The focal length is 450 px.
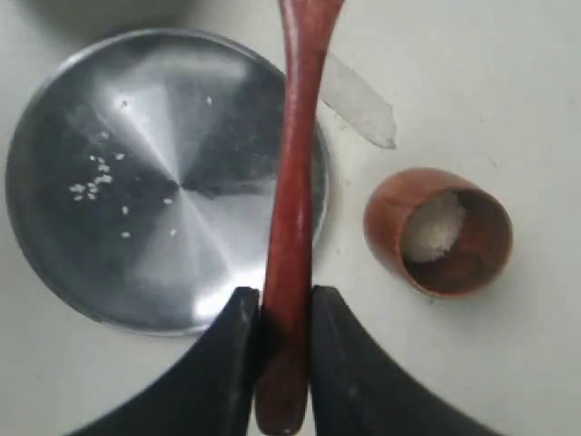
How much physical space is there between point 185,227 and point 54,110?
108mm

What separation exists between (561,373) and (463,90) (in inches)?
9.24

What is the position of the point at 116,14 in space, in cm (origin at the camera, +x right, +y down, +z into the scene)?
(-10.9, -11.6, 28.4)

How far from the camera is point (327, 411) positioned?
0.283ft

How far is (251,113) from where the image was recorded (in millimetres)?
296

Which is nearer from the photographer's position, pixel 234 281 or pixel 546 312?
pixel 234 281

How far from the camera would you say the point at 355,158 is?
0.313 meters

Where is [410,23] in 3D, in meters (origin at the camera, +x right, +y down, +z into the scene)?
(0.082, -0.119, 0.306)

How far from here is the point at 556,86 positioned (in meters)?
0.324

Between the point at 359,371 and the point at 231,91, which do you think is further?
the point at 231,91

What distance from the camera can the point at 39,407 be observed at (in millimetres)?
310

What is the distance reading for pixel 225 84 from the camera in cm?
29.1

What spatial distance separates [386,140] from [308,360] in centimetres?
22.7

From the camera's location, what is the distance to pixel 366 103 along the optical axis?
30.8cm

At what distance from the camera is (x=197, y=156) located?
299mm

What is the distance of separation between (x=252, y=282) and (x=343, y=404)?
246mm

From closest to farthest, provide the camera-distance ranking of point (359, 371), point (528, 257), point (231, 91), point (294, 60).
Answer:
point (359, 371) < point (294, 60) < point (231, 91) < point (528, 257)

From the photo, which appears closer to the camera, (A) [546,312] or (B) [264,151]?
(B) [264,151]

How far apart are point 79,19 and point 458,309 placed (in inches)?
12.88

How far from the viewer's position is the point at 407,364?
0.337m

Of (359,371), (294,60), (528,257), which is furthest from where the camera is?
(528,257)

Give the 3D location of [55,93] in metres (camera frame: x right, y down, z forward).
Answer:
(-0.141, -0.064, 0.274)

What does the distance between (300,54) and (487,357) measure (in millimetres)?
320
